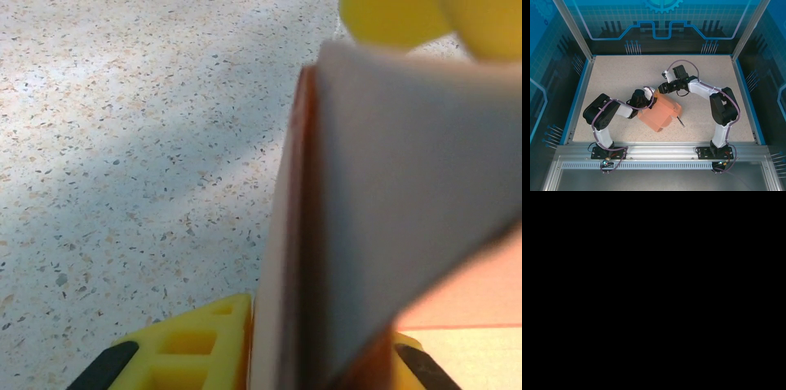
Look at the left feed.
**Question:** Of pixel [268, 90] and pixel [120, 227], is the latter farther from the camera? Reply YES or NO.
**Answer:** NO

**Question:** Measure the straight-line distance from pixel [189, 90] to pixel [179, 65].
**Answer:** The estimated distance from pixel [179, 65] to pixel [189, 90] is 2.7cm.

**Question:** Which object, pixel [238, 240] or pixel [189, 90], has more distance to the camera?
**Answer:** Of the two, pixel [238, 240] and pixel [189, 90], the farther is pixel [189, 90].

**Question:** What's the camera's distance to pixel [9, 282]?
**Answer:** The depth of pixel [9, 282] is 12.5cm.

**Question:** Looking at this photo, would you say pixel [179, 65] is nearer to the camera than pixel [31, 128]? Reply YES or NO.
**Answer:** NO

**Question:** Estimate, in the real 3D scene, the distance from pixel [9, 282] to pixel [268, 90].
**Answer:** The vector from pixel [9, 282] to pixel [268, 90] has a length of 17.0cm.

